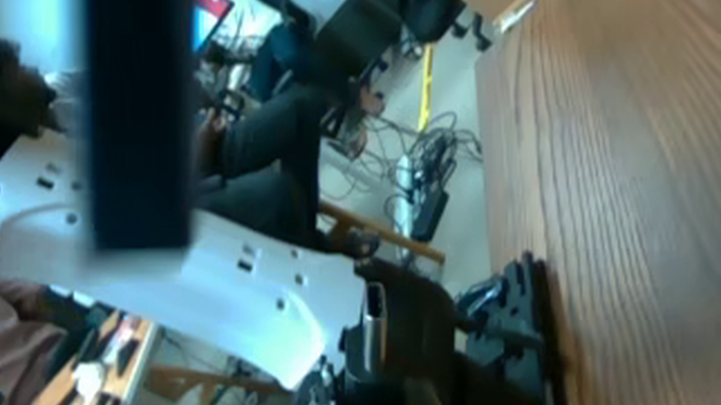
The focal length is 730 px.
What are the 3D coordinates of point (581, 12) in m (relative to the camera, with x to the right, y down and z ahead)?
(0.238, -0.205, 0.760)

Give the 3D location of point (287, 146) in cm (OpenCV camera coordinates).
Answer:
(-20.1, -16.0, 204.0)

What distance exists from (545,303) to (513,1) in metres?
0.471

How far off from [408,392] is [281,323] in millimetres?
295

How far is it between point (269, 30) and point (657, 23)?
290.3cm

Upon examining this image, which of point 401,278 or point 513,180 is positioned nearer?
point 401,278

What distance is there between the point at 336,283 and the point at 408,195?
271.9 cm

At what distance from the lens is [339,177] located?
347.4 centimetres

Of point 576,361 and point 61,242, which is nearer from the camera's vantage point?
point 61,242

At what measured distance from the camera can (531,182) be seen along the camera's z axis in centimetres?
66.6

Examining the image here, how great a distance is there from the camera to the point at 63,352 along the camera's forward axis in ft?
7.775

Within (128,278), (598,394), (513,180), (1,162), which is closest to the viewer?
(1,162)

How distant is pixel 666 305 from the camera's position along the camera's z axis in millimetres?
454

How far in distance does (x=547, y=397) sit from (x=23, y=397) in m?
2.262

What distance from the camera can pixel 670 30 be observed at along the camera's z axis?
0.604m

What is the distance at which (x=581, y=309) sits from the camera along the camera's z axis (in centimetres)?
52.0

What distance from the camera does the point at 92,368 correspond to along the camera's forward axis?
180.0 cm

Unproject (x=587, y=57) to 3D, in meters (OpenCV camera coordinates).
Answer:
(0.224, -0.143, 0.697)

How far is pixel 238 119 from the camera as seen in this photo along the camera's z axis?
2.301 metres

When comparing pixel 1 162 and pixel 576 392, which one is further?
pixel 576 392

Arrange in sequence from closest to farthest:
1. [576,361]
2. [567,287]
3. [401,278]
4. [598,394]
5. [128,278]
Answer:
[128,278] < [401,278] < [598,394] < [576,361] < [567,287]

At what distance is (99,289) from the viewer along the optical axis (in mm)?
370

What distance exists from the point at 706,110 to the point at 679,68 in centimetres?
6.9
